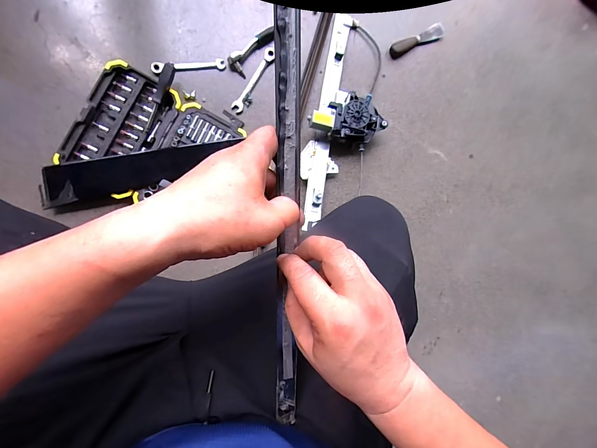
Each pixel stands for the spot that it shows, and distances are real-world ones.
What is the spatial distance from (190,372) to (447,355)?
75.1cm

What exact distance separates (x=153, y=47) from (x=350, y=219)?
1.885ft

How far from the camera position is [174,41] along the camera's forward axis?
0.621 m

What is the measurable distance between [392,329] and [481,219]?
72.5 centimetres

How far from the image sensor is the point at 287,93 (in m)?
0.244

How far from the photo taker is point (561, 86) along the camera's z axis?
83.0 centimetres

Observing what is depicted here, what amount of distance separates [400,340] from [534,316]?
0.870 metres

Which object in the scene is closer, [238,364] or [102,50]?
[238,364]

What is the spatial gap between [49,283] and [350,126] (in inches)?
24.12

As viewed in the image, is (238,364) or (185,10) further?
(185,10)

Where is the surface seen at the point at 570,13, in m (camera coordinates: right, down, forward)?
(0.769, -0.597, 0.793)

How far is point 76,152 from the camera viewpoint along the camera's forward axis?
22.88 inches

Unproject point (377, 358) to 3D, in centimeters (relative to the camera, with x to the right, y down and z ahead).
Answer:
(6.1, 10.3, 21.5)

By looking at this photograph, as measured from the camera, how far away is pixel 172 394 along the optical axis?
293mm

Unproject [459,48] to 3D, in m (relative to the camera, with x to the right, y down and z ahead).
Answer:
(0.434, -0.474, 0.756)

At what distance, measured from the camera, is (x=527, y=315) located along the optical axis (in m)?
0.827

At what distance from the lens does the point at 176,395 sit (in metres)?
0.293

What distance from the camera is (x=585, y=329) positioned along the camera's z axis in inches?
34.40

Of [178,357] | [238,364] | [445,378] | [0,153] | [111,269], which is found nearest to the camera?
[111,269]

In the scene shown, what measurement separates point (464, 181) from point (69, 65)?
3.248 ft

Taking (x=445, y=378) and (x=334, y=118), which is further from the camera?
(x=445, y=378)

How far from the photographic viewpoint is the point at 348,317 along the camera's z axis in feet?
0.676

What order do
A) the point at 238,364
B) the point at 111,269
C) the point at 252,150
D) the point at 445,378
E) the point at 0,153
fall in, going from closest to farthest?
the point at 111,269 → the point at 252,150 → the point at 238,364 → the point at 0,153 → the point at 445,378
